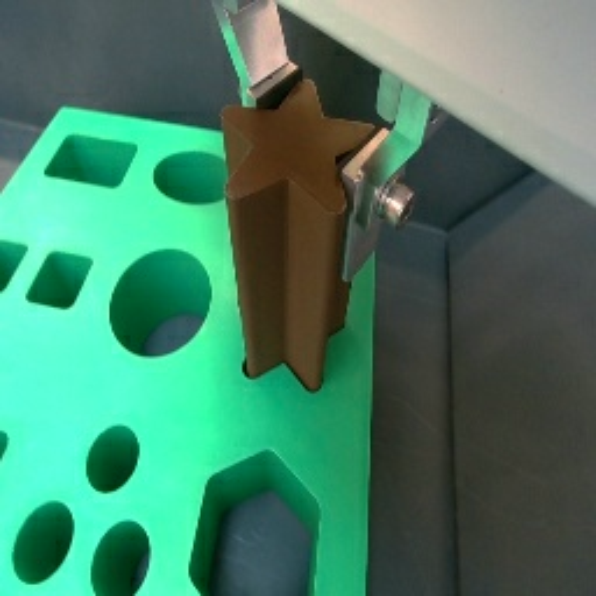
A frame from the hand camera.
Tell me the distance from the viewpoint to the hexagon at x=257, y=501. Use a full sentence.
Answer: The range from the camera to the hexagon at x=257, y=501 is 0.181 metres.
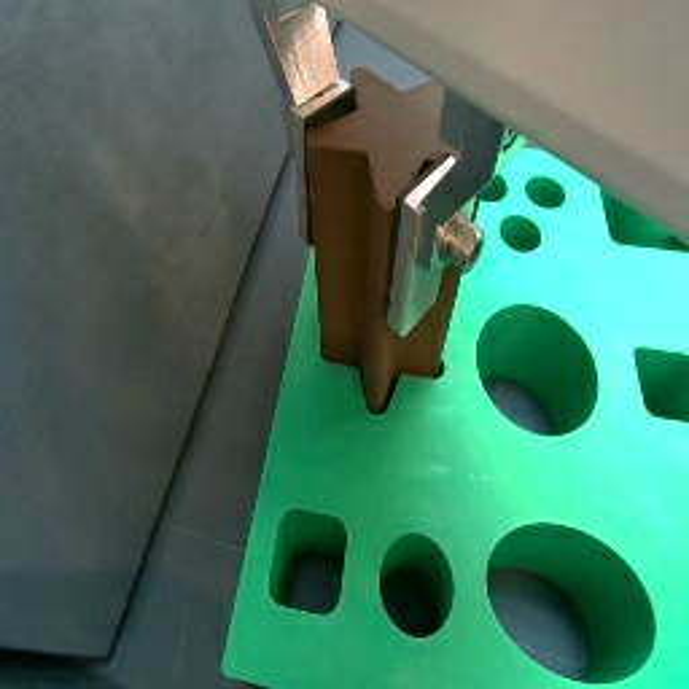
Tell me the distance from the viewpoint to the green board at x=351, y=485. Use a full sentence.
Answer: The range from the camera to the green board at x=351, y=485 is 0.161 metres.
